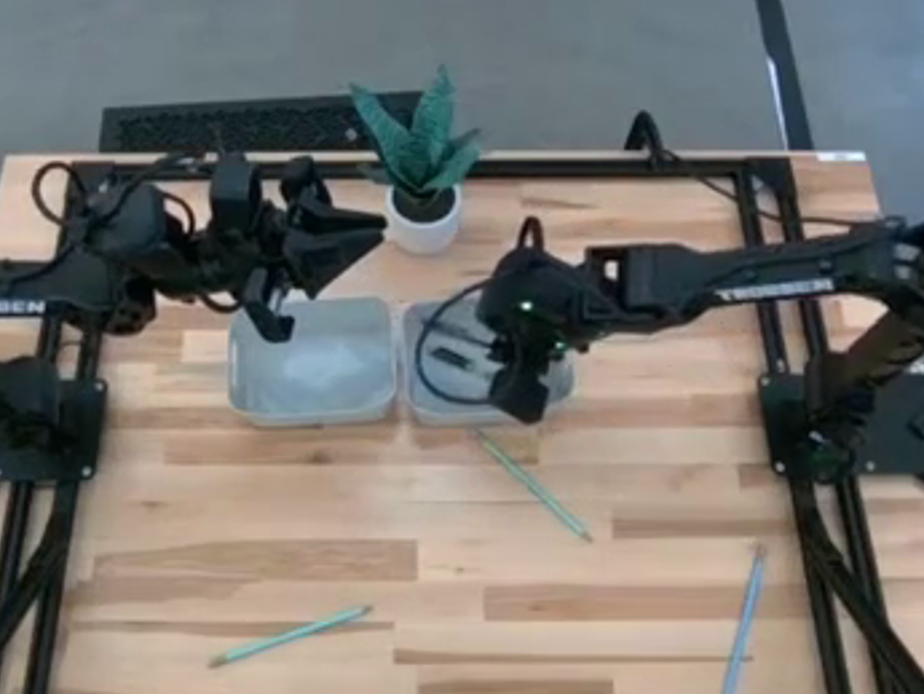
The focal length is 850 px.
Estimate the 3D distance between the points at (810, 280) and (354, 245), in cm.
36.9
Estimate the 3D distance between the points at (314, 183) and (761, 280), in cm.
39.6
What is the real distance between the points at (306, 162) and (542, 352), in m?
0.321
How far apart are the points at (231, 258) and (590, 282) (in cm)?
32.6
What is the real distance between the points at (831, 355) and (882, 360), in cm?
10.2
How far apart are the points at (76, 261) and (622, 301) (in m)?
0.480
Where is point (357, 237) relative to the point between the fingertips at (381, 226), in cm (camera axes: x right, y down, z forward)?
-1.9, 0.9, -1.0
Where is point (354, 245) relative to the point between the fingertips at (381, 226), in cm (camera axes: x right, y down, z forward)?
-2.1, 1.6, -0.6
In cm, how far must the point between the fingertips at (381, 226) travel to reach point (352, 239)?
2.8
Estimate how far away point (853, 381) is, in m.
0.858
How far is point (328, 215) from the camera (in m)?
0.709
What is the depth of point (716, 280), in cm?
73.3
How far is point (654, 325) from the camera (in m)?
0.763
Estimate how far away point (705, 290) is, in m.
0.734
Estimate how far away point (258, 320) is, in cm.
65.1
